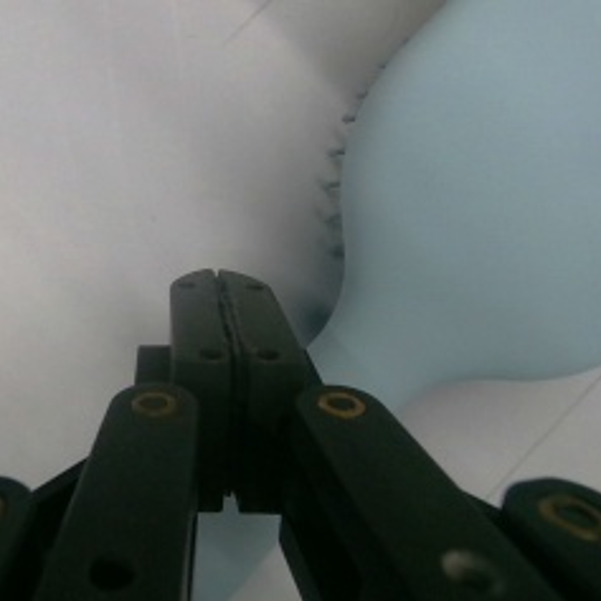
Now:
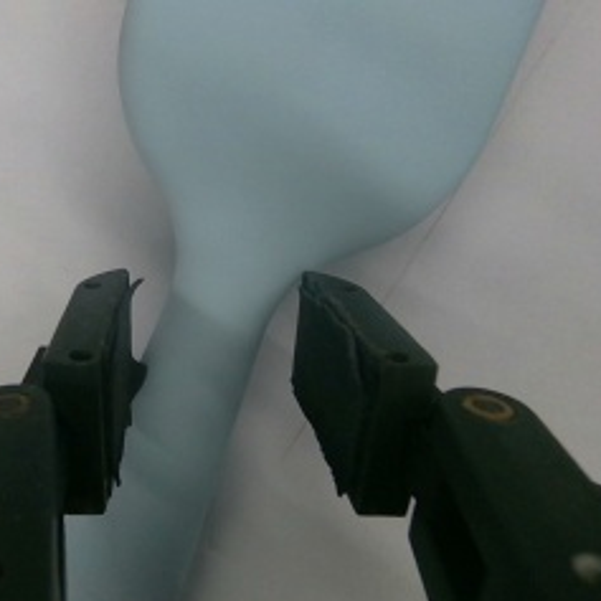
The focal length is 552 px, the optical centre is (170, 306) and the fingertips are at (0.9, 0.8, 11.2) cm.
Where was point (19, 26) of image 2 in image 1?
[224, 92]
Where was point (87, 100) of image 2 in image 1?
[279, 182]
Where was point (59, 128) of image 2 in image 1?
[245, 203]
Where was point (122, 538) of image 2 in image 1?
out of view
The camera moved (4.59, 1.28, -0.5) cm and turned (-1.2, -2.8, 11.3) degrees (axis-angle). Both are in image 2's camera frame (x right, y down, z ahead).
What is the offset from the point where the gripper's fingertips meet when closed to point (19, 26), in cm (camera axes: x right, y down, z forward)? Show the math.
In image 1: (224, 92)
Lens distortion: small
Without the rotation = (224, 92) rotated by (1.2, 2.8, -11.3) degrees = (207, 69)
Disparity in x = 207 - 19 = 188 px
Pixels from centre = 207 - 170 = 37 px
Depth = (focal length * move right - pixels from centre * move ahead) / disparity = (552 * 4.59 - 37 * (-0.5)) / 188 = (2533.68 - (-18.5)) / 188 = 2552.18 / 188 = 13.6 cm
Right of the camera = (x - centre x) * depth / focal length = (19 - 170) * 13.6 / 552 = -3.7 cm
Down from the camera = (y - centre y) * depth / focal length = (26 - 306) * 13.6 / 552 = -6.9 cm
From the fingertips = (right, down, depth) - fingertips = (-3.7, -6.9, 13.6) - (0.9, 0.8, 11.2) = (-4.6, -7.7, 2.4) cm
Between the fingers? no
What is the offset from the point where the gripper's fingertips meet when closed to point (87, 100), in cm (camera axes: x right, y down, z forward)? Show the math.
In image 1: (279, 182)
Lens distortion: small
Without the rotation = (279, 182) rotated by (1.2, 2.8, -11.3) degrees = (280, 147)
Disparity in x = 280 - 87 = 193 px
Pixels from centre = 280 - 170 = 110 px
Depth = (focal length * move right - pixels from centre * move ahead) / disparity = (552 * 4.59 - 110 * (-0.5)) / 193 = (2533.68 - (-55)) / 193 = 2588.68 / 193 = 13.4 cm
Right of the camera = (x - centre x) * depth / focal length = (87 - 170) * 13.4 / 552 = -2.0 cm
Down from the camera = (y - centre y) * depth / focal length = (100 - 306) * 13.4 / 552 = -5.0 cm
From the fingertips = (right, down, depth) - fingertips = (-2.0, -5.0, 13.4) - (0.9, 0.8, 11.2) = (-2.9, -5.8, 2.2) cm
Between the fingers? no
